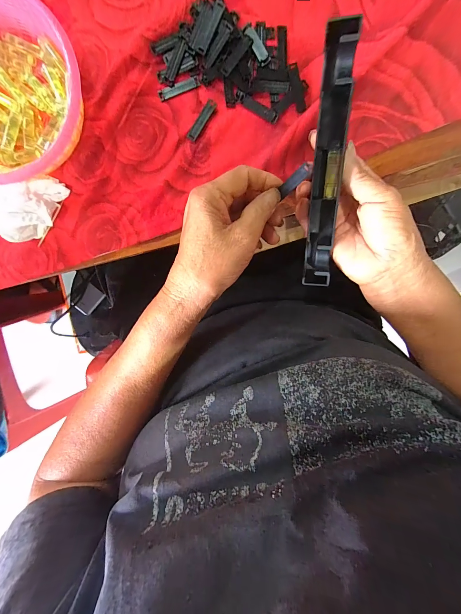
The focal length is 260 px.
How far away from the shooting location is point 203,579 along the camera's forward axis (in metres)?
0.130

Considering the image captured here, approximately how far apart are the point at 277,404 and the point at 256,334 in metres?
0.077

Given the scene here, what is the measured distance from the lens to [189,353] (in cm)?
27.5

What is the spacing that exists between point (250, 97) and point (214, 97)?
0.039 m

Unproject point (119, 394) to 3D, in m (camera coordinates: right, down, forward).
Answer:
(-0.097, 0.077, 0.231)

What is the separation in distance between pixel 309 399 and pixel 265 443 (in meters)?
0.046

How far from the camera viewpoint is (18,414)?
1.819 feet

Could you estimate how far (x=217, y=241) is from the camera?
203 millimetres

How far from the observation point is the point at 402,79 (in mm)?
285

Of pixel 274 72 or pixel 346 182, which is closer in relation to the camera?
pixel 346 182

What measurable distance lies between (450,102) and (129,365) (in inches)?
16.96

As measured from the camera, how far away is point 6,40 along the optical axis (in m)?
0.266

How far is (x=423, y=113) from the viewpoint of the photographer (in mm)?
291

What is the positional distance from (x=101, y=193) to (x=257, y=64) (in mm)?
216

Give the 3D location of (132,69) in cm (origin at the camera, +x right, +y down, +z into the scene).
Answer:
(-10.3, -25.1, 27.9)

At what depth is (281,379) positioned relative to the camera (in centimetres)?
21.4

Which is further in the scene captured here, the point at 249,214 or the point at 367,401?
the point at 249,214

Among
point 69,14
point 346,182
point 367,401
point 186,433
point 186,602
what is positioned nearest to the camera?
point 186,602

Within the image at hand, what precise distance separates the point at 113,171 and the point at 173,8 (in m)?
0.171

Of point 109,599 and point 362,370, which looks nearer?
point 109,599

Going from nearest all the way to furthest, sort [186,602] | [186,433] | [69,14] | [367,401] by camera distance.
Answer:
[186,602]
[367,401]
[186,433]
[69,14]

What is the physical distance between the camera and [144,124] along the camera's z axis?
0.289 m

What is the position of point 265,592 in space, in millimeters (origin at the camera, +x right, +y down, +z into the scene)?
(17, 136, 126)
